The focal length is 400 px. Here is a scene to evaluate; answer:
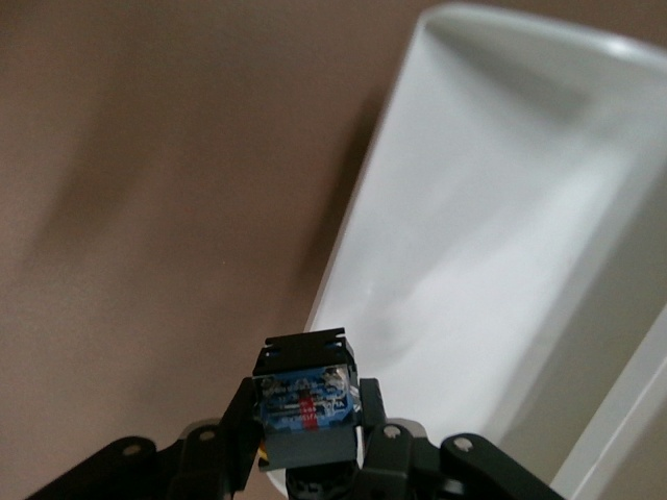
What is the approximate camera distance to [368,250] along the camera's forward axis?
0.667 feet

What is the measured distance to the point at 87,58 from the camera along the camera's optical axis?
229 mm

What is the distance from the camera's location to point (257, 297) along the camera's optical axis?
293 mm

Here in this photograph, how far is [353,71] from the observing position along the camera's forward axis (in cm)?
25.5

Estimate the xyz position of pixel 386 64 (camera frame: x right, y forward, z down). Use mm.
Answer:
(32, 256, -120)

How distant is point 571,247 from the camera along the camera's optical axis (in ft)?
0.769

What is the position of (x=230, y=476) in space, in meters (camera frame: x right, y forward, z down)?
(-0.030, 0.115, 0.064)

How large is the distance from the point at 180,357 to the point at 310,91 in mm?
211

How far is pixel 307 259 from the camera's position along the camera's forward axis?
0.290 m

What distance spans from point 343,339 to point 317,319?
0.193ft

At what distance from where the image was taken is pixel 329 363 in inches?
5.34

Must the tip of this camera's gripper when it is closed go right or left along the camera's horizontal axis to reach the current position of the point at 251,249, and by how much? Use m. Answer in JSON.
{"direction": "left", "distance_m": 0.048}

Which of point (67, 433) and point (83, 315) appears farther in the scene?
point (67, 433)

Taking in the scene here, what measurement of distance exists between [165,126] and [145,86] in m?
0.024

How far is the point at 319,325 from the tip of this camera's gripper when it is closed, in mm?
52

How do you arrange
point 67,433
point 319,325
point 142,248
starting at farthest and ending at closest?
point 67,433, point 142,248, point 319,325

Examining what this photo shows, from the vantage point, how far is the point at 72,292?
0.271m

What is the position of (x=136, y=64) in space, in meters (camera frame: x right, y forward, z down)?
(-0.117, 0.234, -0.110)

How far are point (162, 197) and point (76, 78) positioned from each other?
81mm

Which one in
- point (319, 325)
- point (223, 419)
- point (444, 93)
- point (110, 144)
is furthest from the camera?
point (110, 144)

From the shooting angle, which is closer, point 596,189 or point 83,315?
point 596,189

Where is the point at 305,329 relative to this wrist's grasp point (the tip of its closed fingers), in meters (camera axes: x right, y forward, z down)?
(-0.011, 0.134, -0.002)

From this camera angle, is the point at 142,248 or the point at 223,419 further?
the point at 142,248

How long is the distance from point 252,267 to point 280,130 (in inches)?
3.76

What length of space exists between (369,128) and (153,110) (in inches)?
5.33

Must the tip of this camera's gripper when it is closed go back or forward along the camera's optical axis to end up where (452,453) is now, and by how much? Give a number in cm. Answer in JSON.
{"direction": "back", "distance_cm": 6.1}

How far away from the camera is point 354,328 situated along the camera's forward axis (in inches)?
8.64
